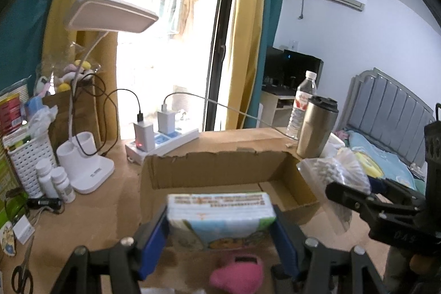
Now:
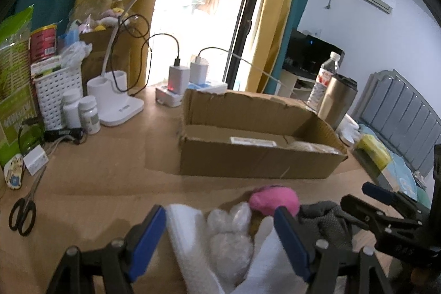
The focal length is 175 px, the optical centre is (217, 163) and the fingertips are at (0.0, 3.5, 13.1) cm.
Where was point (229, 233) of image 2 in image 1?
out of view
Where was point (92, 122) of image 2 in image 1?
[66, 193]
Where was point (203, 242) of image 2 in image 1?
out of view
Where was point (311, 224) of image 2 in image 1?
[285, 284]
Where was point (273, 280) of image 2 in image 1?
out of view
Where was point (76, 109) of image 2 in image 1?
[50, 181]
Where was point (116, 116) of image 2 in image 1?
[88, 182]
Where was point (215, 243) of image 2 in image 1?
out of view
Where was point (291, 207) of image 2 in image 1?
[250, 286]
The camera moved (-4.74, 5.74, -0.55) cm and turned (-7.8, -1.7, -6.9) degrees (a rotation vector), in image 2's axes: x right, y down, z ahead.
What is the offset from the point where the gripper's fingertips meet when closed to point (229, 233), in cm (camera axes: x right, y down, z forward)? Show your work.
Same point in image 1: out of view, so can't triangulate
Depth ≈ 13.5 cm
Right of the camera ≈ 1.0 cm
Down from the camera ≈ 5.7 cm
Offset = (right, down, depth) - fingertips = (1.0, 5.7, 13.5) - (0.0, 3.5, 13.1) = (1.0, 2.2, 0.4) cm
Would the fingertips close on that exact spot? no
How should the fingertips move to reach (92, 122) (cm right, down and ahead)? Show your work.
Same point in image 1: (66, 193)
Lens distortion: too large to triangulate
Depth ≈ 22.4 cm
Right of the camera ≈ -20.5 cm
Down from the camera ≈ -6.7 cm
Offset = (right, down, depth) - fingertips = (-20.5, -6.7, 22.4) - (0.0, 3.5, 13.1) = (-20.5, -10.2, 9.3) cm
Would the fingertips close on that exact spot? no
